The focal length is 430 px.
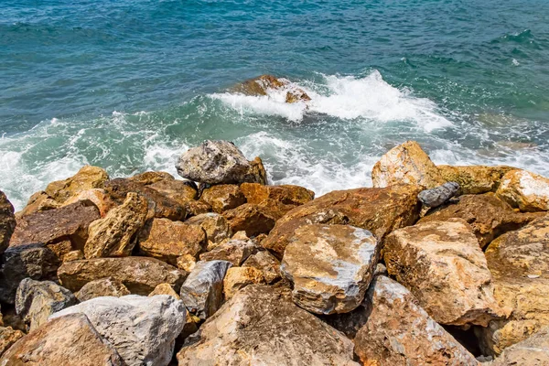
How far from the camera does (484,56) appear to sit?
2175 centimetres

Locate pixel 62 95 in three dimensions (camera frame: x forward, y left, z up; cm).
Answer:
(1783, 888, 366)

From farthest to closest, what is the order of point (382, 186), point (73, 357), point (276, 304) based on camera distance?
point (382, 186), point (276, 304), point (73, 357)

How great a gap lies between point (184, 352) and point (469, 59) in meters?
21.7

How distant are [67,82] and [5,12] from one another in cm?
1547

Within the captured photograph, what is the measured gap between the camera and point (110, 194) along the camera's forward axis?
836 cm

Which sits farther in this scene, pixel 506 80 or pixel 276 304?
pixel 506 80

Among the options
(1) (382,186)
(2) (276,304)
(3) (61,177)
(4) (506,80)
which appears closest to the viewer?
(2) (276,304)

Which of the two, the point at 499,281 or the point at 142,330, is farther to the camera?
the point at 499,281

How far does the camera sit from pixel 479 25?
26438 millimetres

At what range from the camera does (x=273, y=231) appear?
6.86 m

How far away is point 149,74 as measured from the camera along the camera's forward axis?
20.0m

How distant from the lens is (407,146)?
9055mm

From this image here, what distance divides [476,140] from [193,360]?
13.0m

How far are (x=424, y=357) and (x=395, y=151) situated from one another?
541 centimetres

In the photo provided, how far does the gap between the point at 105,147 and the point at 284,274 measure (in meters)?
11.0

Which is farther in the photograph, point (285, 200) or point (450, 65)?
point (450, 65)

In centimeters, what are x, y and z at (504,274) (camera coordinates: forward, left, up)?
(553, -299, -118)

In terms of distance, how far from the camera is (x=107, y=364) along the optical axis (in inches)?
143

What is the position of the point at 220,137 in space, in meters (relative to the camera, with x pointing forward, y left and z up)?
(15.12, 1.94, 1.61)

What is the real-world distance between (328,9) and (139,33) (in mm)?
14393

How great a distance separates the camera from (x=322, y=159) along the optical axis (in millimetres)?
13328

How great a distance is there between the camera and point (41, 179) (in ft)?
40.7
